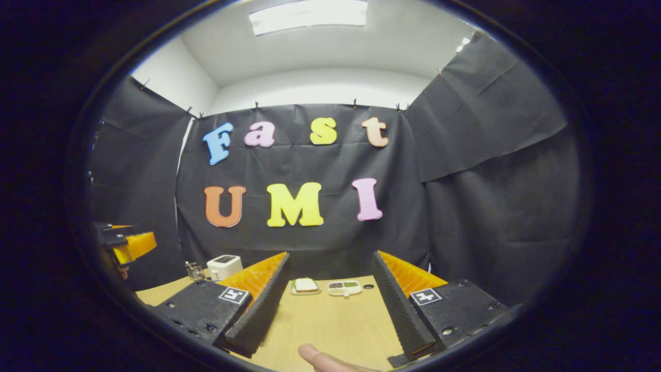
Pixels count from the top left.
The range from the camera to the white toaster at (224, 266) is 56.7 cm.
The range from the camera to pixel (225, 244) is 86.0 cm.
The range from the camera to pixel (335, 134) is 125.5 cm.
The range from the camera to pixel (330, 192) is 111.2 cm.
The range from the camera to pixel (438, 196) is 93.2 cm.
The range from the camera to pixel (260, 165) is 107.4 cm.
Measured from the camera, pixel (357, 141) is 124.2 cm away.
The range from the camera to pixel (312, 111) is 130.5 cm.
